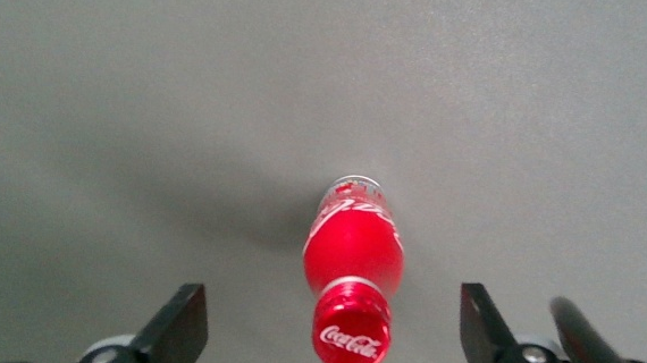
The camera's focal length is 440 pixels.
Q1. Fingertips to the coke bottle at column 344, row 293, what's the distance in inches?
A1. approx. 0.8 inches

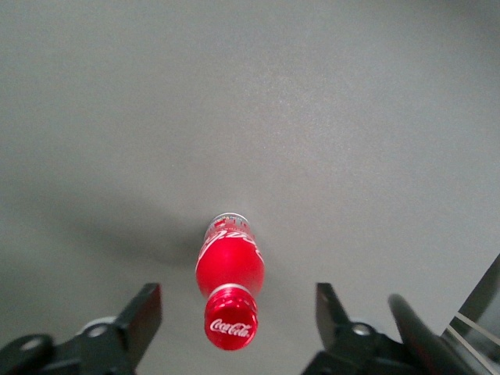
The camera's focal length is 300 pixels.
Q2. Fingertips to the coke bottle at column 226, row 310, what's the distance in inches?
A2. approx. 1.0 inches

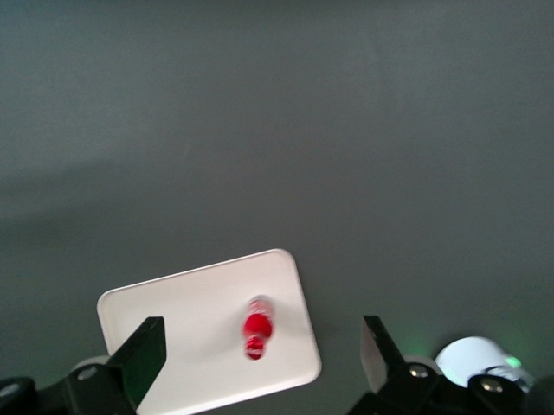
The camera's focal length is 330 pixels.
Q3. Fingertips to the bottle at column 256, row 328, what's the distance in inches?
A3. approx. 14.0 inches

